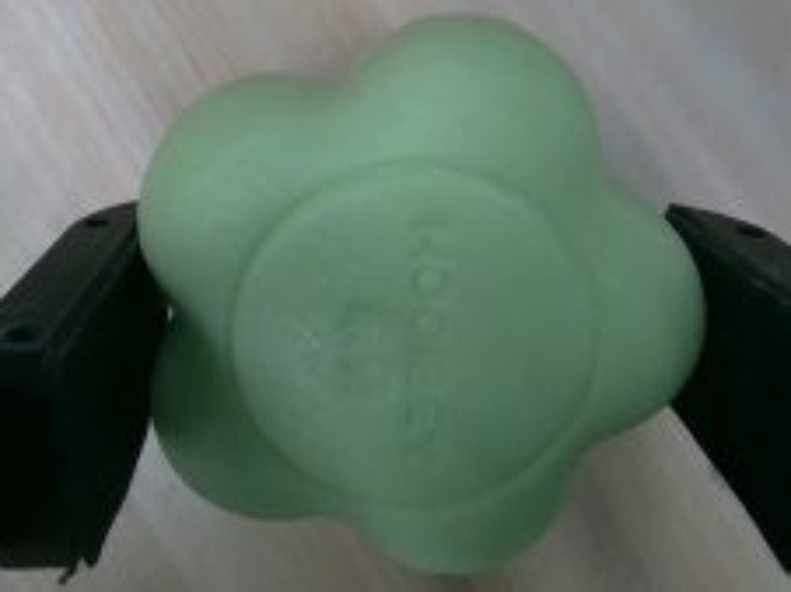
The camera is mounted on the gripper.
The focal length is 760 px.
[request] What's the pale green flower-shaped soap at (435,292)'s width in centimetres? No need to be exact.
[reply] 6 centimetres.
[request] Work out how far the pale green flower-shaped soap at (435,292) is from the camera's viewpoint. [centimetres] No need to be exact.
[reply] 7 centimetres.
